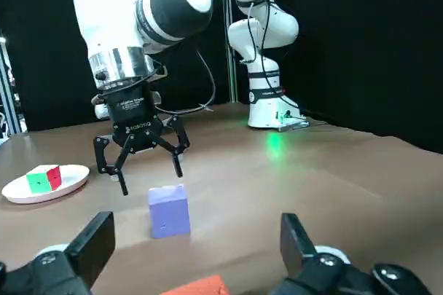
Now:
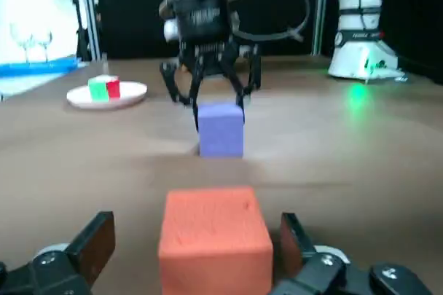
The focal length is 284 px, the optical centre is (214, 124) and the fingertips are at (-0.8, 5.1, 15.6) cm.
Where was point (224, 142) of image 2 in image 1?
[173, 223]
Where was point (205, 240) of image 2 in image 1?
out of view
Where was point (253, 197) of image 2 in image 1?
[221, 281]
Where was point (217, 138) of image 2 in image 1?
[167, 220]
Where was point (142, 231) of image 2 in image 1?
out of view
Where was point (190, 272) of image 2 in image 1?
out of view
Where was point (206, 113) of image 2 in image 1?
[156, 200]
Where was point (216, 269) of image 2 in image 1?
out of view
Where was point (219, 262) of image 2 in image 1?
out of view
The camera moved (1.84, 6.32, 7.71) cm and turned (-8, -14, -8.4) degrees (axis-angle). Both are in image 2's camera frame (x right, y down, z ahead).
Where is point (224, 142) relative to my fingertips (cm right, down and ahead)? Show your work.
Match in image 1: (173, 223)
Lens distortion: small
Corrected for the turn = (173, 223) rotated by (8, 14, 8.4) degrees = (232, 178)
Disparity in y = 178 − 142 = 36 px
Pixels from centre = 178 − 124 = 54 px
Depth = (focal length × move down − pixels from centre × move ahead) / disparity = (284 × 6.32 − 54 × 7.71) / 36 = (1794.88 − 416.34) / 36 = 1378.54 / 36 = 38.3 cm
Right of the camera = (x − centre x) × depth / focal length = (224 − 214) × 38.3 / 284 = 1.3 cm
Down from the camera = (y − centre y) × depth / focal length = (142 − 124) × 38.3 / 284 = 2.4 cm
From the fingertips = (right, down, depth) − fingertips = (1.3, 2.4, 38.3) − (-0.8, 5.1, 15.6) = (2.1, -2.7, 22.7) cm
Between the fingers? no
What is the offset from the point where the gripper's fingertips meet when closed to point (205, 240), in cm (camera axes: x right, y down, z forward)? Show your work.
Match in image 1: out of view, so can't triangulate
Estimated depth ≈ 15.6 cm
Right of the camera = (x − centre x) × depth / focal length = (205 − 214) × 15.6 / 284 = -0.5 cm
Down from the camera = (y − centre y) × depth / focal length = (240 − 124) × 15.6 / 284 = 6.4 cm
From the fingertips = (right, down, depth) − fingertips = (-0.5, 6.4, 15.6) − (-0.8, 5.1, 15.6) = (0.3, 1.3, 0.0) cm
Between the fingers? maybe
